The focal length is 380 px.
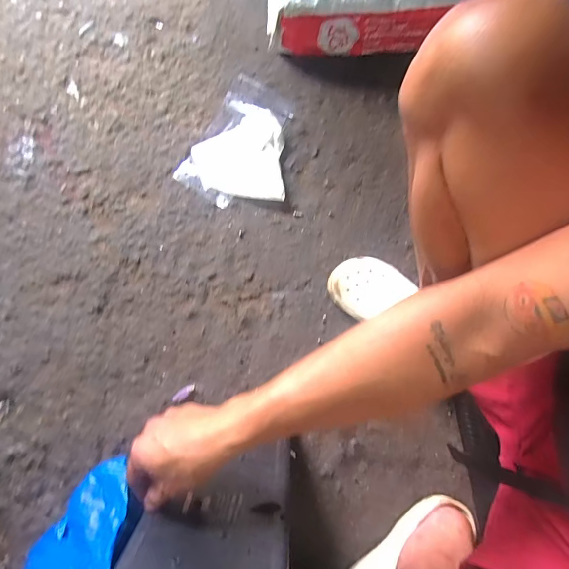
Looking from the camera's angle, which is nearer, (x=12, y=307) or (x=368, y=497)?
(x=368, y=497)

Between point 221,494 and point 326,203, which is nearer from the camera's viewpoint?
point 221,494

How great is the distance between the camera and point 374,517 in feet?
1.952

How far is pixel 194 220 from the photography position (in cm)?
72.0

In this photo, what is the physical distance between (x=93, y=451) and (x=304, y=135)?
678 millimetres

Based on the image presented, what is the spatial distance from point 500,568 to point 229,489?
0.297 meters

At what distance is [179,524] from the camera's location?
0.386 meters

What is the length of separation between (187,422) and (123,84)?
73.0 cm

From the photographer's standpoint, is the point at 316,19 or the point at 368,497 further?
the point at 316,19

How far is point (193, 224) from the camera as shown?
717 millimetres

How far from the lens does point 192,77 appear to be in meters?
0.787

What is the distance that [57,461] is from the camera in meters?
0.616

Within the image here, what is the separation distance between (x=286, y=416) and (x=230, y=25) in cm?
83.8

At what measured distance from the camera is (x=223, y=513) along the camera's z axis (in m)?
0.401

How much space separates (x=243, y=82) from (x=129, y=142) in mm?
257

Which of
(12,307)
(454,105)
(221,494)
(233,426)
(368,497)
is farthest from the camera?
(12,307)

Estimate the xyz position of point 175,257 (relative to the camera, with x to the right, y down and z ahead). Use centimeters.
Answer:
(-19.6, -4.9, 69.4)

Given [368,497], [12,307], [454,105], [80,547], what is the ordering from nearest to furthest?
[454,105] < [80,547] < [368,497] < [12,307]

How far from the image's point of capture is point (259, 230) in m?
0.716

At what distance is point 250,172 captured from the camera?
736 millimetres

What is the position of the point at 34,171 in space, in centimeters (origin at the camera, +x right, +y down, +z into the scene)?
(-48.0, -21.7, 74.0)

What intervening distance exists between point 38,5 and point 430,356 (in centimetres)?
107.9

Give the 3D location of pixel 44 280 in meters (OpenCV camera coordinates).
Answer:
(-0.430, -0.008, 0.688)
